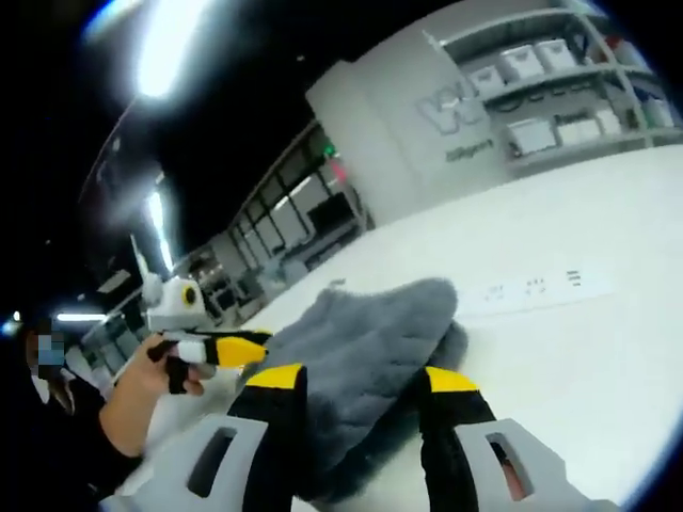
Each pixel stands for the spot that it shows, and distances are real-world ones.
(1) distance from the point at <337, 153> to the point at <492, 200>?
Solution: 100.9 inches.
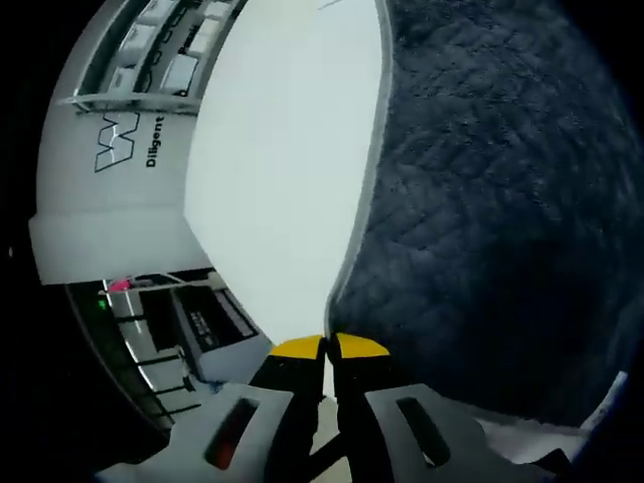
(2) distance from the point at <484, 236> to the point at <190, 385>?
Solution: 88.1 inches.
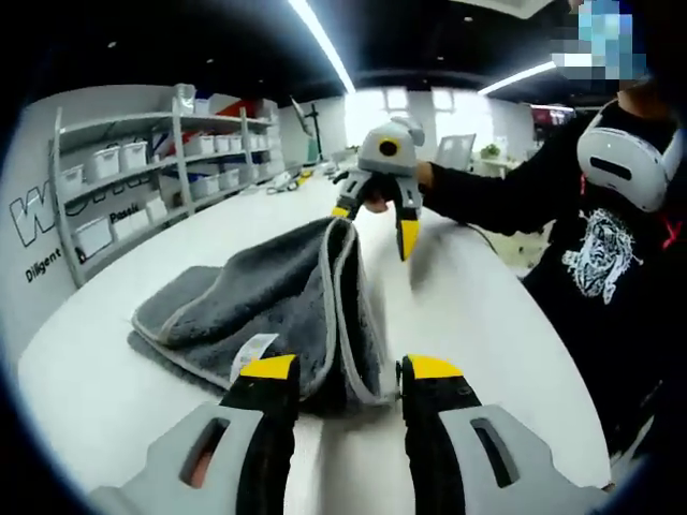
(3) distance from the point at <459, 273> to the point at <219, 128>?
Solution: 158.0 inches.
